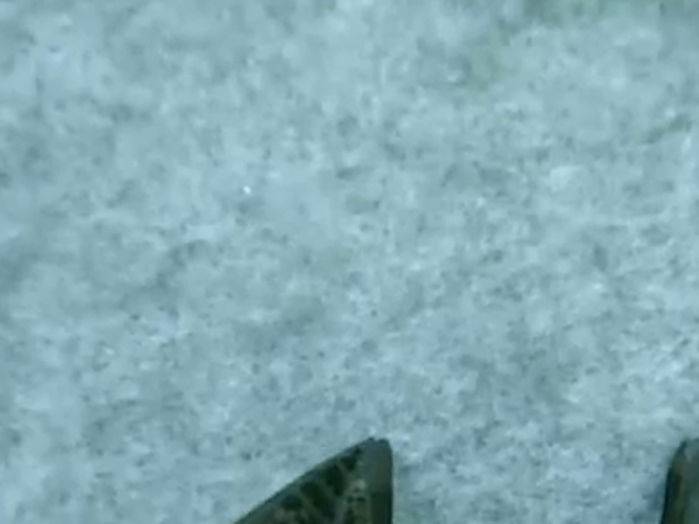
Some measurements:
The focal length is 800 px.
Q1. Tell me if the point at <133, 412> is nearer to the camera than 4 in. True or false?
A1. False.

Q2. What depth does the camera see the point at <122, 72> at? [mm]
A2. 139 mm.

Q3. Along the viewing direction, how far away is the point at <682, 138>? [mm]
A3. 123 mm.

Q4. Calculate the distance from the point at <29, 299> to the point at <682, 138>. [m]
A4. 0.108 m.

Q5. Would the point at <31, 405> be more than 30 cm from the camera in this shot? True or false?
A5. False.

